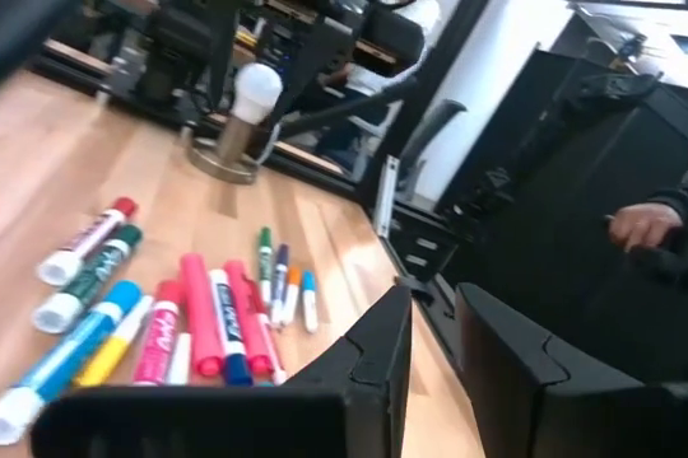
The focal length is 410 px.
For a loop over y counting up from 0 in top-left-origin pixel coordinates, which is reached first, the light-blue marker at x=15, y=411 or the green marker at x=69, y=303?
the green marker
Suppose the light-blue marker at x=15, y=411 was the goal and the gripper had been traveling to the left as the camera sees it. Has it overshot or stopped short?
stopped short
